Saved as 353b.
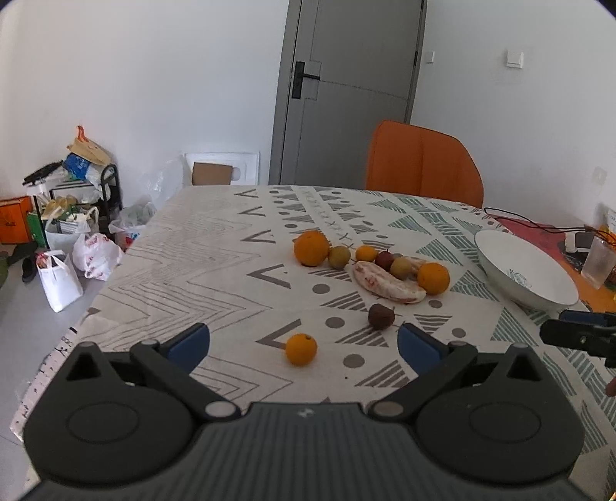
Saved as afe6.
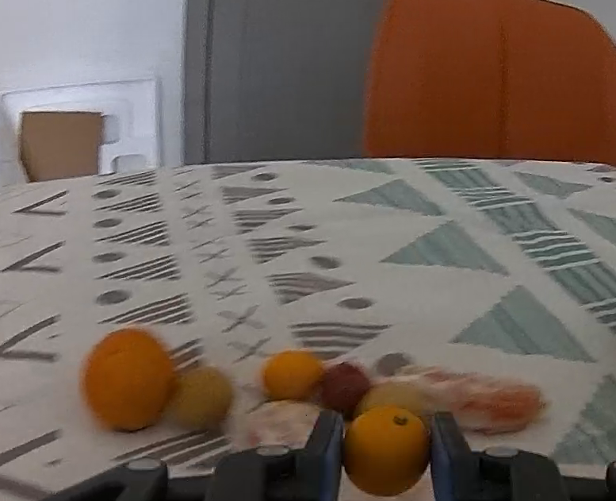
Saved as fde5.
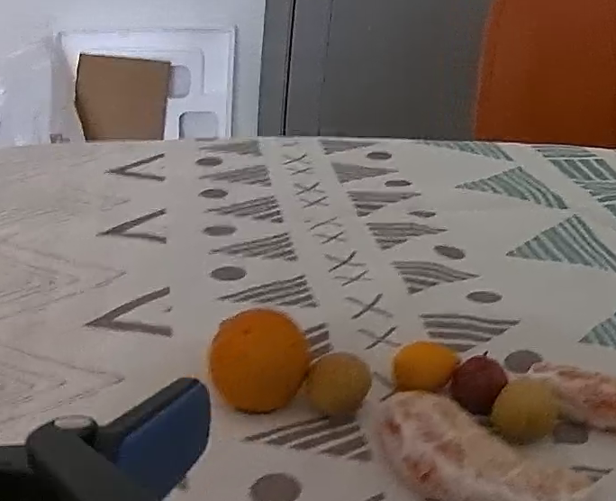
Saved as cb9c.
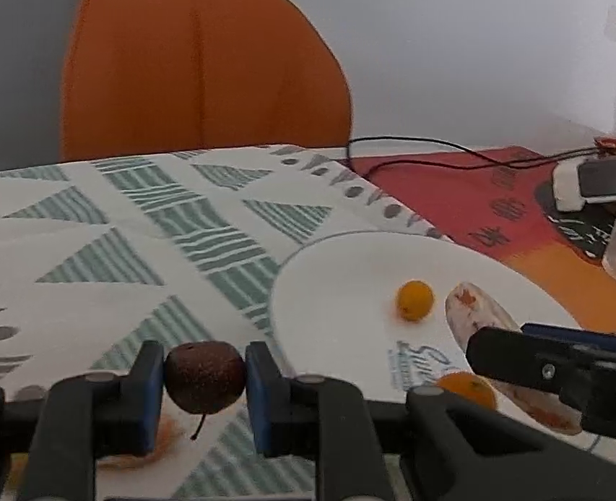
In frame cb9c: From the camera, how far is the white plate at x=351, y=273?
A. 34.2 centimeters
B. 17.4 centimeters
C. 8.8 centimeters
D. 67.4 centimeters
A
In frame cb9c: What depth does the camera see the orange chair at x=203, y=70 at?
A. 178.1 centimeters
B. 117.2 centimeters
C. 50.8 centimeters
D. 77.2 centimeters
D
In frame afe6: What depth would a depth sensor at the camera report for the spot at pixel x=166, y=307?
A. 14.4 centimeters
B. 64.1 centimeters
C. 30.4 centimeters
C
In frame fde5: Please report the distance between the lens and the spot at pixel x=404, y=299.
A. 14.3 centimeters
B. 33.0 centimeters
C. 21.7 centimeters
B
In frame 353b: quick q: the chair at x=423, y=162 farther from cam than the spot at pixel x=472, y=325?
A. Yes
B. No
A
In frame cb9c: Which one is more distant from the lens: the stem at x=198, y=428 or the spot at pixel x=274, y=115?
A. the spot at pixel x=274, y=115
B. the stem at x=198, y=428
A
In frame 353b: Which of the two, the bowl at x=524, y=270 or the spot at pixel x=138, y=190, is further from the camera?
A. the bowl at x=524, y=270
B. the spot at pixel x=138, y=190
B
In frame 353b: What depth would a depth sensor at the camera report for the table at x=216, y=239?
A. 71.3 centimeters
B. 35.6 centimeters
B
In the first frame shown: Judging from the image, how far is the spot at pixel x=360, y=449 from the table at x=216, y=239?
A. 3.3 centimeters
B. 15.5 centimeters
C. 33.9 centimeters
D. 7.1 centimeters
C
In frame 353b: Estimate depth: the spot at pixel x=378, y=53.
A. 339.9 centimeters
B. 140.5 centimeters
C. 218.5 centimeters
B
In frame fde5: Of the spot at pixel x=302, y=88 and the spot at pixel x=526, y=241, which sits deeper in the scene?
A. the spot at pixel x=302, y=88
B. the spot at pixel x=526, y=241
A
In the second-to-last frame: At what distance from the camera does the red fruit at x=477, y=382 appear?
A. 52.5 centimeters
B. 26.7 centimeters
B
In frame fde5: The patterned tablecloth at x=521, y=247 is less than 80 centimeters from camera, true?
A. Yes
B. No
A
